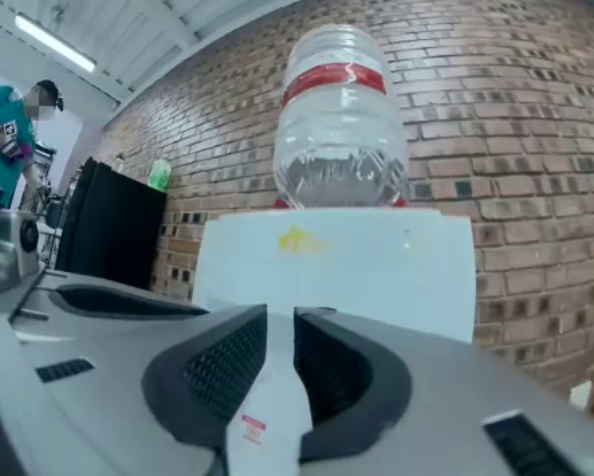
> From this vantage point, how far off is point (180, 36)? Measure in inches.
around 45.7 in
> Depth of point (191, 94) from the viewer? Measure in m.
around 0.997 m
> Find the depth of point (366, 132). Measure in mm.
around 243 mm
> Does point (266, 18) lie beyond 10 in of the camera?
yep
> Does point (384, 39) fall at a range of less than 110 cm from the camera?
yep
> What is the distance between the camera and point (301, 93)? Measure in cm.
around 27.8 cm
